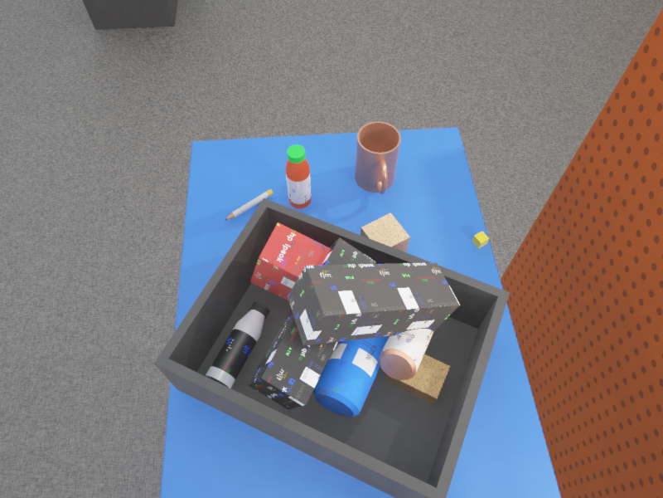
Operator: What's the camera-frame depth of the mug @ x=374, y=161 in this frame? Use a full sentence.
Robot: Measured from the camera, the mug @ x=374, y=161 is 35.5 inches away.
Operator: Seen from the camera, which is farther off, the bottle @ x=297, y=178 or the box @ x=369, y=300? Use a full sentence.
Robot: Seen from the camera, of the bottle @ x=297, y=178 and the box @ x=369, y=300 the further one is the bottle.
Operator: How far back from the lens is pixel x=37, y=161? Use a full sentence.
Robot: Seen from the camera, pixel x=37, y=161 lies at a depth of 85.9 inches.
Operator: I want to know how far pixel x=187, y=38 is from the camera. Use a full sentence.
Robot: From the viewpoint of this photo, pixel x=187, y=38 is 102.8 inches away.
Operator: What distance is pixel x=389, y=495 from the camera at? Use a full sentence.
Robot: Measured from the camera, pixel x=389, y=495 is 27.7 inches away.
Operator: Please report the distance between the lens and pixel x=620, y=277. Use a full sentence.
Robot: Looking through the camera, pixel x=620, y=277 is about 41.1 inches away.
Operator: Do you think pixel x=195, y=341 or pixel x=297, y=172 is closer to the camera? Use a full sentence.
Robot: Comparing how far pixel x=195, y=341 and pixel x=297, y=172 are from the camera, the nearer is pixel x=195, y=341.
